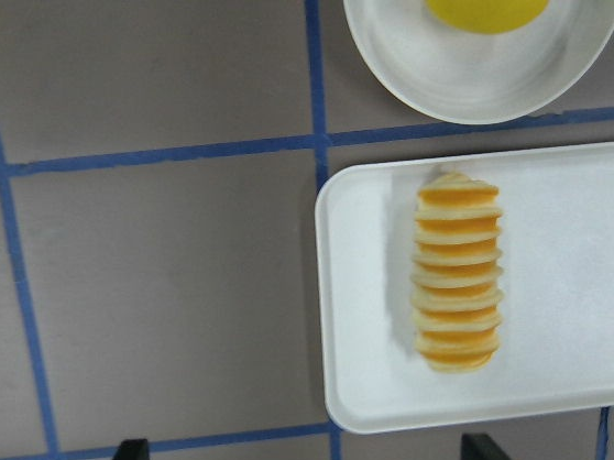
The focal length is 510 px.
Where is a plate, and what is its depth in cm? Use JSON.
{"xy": [551, 365], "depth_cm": 43.3}
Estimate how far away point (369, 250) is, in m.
0.40
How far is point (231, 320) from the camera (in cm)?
41.2
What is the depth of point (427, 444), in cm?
44.6
